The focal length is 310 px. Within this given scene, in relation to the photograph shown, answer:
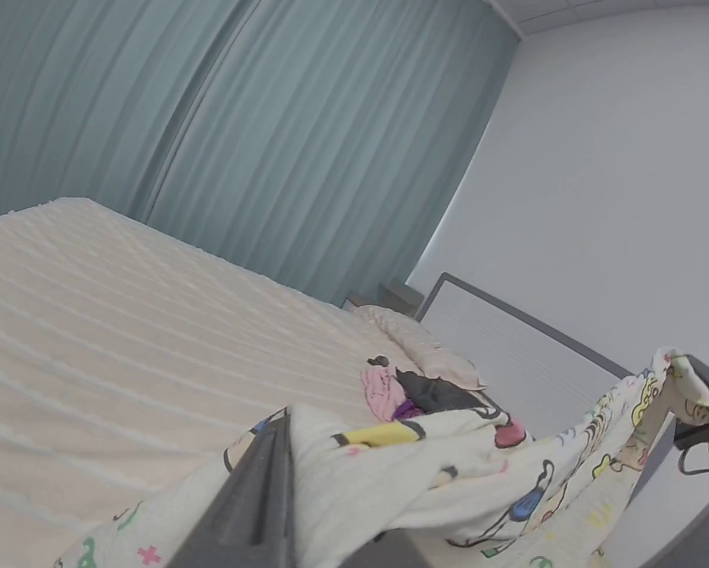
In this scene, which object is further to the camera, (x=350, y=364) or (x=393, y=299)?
(x=393, y=299)

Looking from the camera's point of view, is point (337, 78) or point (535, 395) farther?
point (337, 78)

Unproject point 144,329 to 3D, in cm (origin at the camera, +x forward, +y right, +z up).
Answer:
(53.5, -42.9, -10.0)

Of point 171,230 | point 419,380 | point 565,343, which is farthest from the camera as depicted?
point 171,230

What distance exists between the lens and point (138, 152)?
120.3cm

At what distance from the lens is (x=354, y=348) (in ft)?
3.89

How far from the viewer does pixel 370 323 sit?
163.6 centimetres

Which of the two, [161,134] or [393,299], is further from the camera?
[393,299]

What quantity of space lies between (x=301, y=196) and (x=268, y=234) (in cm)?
29.1

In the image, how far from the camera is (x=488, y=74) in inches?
76.39

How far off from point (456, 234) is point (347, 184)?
2.650 ft

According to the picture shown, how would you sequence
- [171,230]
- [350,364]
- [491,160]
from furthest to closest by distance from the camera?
[491,160] → [171,230] → [350,364]

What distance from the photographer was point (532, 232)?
1554mm

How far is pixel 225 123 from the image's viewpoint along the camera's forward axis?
1.36 m

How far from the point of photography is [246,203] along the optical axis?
1.55 metres

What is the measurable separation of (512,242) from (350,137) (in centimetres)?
109.2

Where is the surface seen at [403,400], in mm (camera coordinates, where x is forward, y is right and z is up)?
(808, 136, -312)

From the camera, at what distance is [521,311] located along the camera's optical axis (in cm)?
144.3

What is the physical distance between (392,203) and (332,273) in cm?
59.5

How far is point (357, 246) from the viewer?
6.359 feet

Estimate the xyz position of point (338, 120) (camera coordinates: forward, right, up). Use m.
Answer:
(1.608, -0.069, 0.926)

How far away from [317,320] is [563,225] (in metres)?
1.30

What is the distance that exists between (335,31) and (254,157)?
34.88 inches
